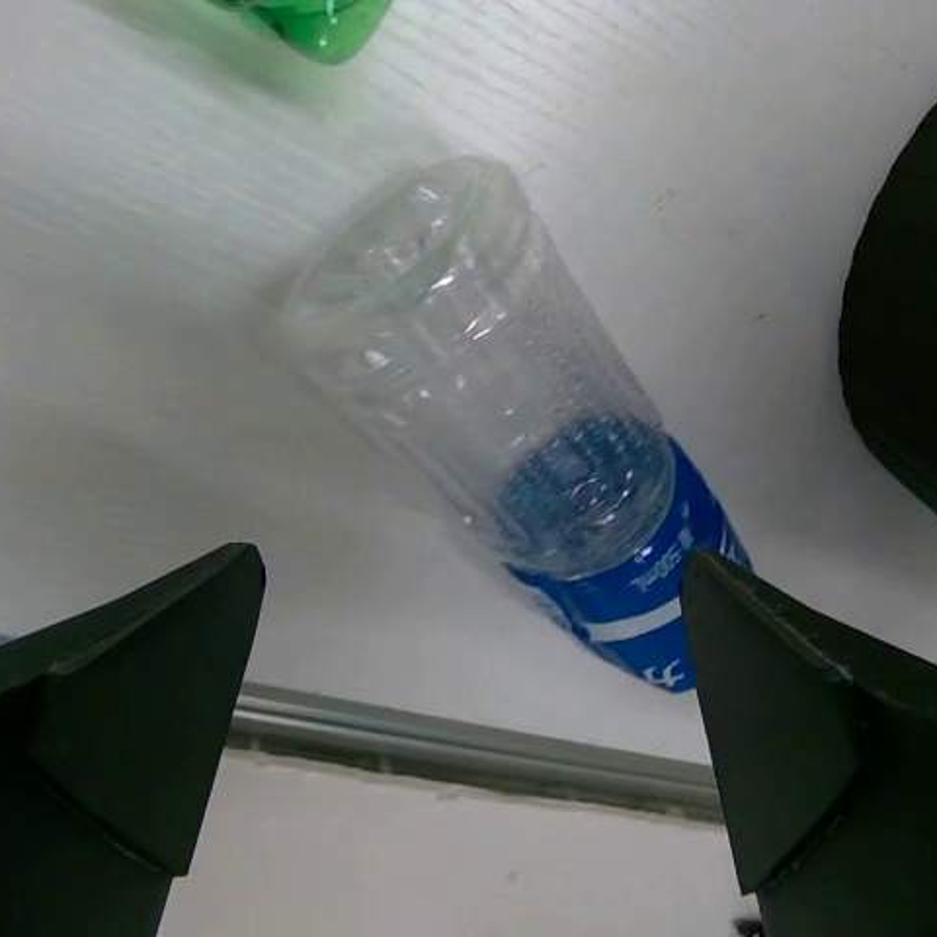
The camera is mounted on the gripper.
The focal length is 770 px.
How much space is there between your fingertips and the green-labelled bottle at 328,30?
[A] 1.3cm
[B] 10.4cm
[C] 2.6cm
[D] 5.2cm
B

